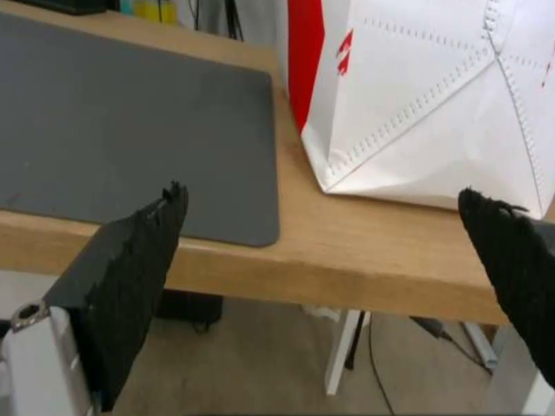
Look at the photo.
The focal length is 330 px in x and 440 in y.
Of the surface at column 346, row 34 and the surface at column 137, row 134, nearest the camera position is the surface at column 346, row 34.
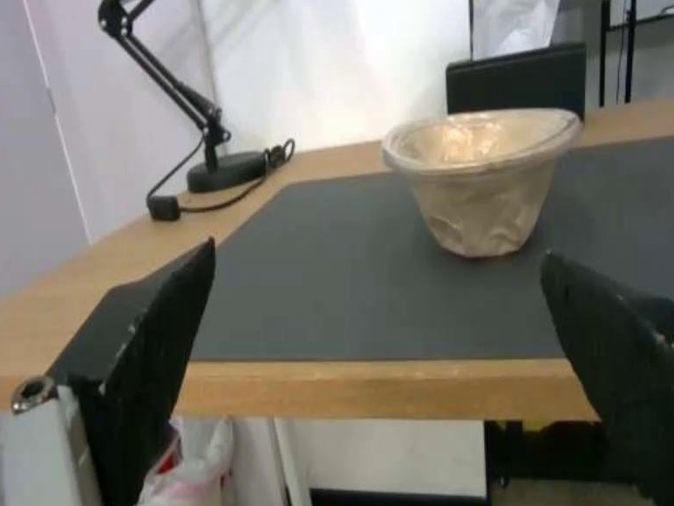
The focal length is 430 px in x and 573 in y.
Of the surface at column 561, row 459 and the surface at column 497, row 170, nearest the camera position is the surface at column 497, row 170.
